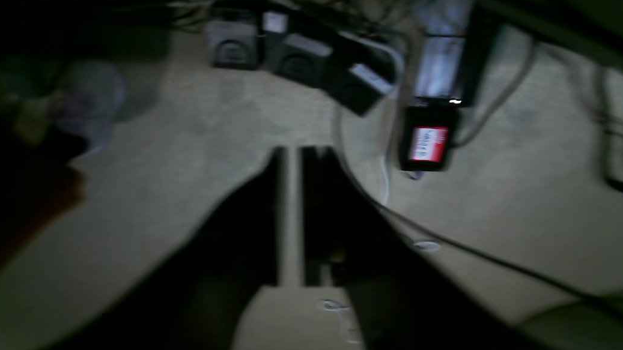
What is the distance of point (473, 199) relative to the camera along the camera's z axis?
0.28 metres

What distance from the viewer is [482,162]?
0.889 ft

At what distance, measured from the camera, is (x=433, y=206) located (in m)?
0.29

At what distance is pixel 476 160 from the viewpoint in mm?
270

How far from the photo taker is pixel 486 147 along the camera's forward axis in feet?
0.87

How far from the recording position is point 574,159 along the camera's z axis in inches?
10.35

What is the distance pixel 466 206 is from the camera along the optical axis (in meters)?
0.29

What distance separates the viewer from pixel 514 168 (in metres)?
0.27
